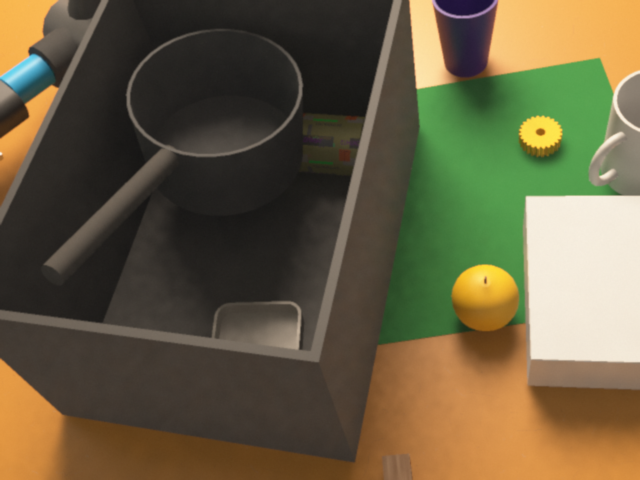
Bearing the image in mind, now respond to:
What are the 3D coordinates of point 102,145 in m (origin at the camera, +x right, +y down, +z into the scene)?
(-0.220, -0.096, 0.858)

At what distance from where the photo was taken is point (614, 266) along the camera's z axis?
779 millimetres

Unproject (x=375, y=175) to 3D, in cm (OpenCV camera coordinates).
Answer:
(4.8, -5.6, 73.6)

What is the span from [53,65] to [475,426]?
63.4 cm

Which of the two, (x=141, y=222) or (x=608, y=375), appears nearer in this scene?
(x=608, y=375)

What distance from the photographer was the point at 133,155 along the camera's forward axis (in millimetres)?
926

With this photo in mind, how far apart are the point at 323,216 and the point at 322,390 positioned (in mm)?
320

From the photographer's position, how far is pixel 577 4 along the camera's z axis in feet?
3.43

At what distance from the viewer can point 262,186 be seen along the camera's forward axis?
32.74 inches

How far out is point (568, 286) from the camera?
30.53 inches

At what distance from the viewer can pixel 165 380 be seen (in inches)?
27.32

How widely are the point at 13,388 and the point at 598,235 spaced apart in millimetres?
605

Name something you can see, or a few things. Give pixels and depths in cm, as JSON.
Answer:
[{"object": "pot", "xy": [204, 115], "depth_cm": 92.3}, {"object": "gear", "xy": [540, 136], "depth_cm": 92.5}]

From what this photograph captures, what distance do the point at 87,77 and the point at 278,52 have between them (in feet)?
0.62

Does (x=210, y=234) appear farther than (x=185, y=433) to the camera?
Yes

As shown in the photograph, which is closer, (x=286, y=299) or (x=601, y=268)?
(x=601, y=268)

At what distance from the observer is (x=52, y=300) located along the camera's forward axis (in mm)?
795

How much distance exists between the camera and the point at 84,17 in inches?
39.90
